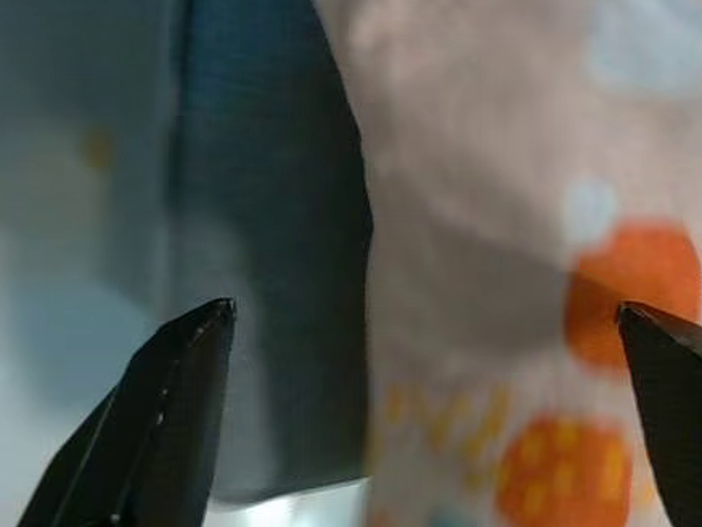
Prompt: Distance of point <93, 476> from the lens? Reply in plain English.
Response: The camera depth at point <93, 476> is 3.0 inches.

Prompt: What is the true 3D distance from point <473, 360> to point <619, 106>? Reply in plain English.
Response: Point <473, 360> and point <619, 106> sit about 2.2 inches from each other.

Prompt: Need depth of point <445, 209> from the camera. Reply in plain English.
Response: Point <445, 209> is at a depth of 4.9 inches.

